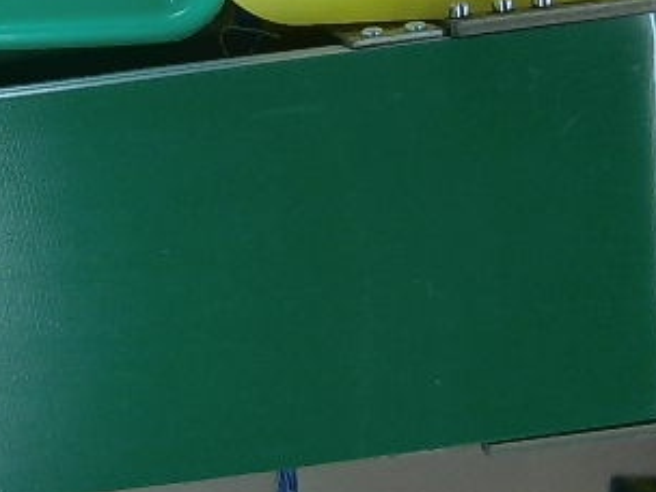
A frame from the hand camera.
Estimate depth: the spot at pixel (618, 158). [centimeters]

Approximately 36.0 cm

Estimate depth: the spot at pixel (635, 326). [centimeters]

Approximately 37.9 cm

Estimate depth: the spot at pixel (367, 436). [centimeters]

Approximately 38.1 cm

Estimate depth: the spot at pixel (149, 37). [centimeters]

Approximately 36.2 cm

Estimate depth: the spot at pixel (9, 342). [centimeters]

Approximately 35.4 cm

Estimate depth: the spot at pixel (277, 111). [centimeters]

Approximately 34.1 cm

